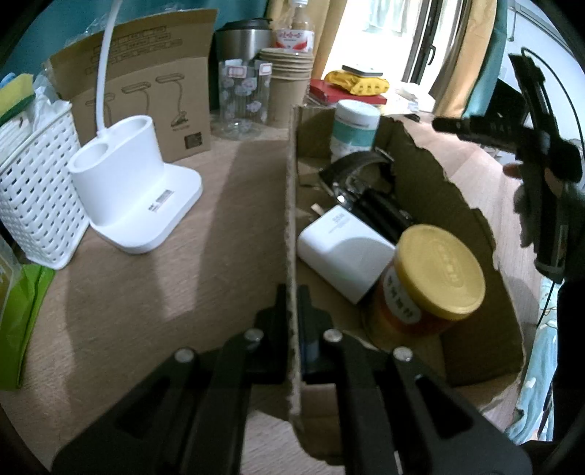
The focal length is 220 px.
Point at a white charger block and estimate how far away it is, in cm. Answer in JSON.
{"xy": [343, 249], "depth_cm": 13.9}
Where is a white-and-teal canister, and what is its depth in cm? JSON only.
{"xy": [354, 128], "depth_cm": 17.9}
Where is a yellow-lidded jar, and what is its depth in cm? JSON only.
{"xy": [427, 281], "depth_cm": 8.6}
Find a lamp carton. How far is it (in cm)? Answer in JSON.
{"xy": [143, 87], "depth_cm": 14.5}
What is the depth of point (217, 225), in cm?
17.7
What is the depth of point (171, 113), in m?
0.19
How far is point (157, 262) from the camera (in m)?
0.15
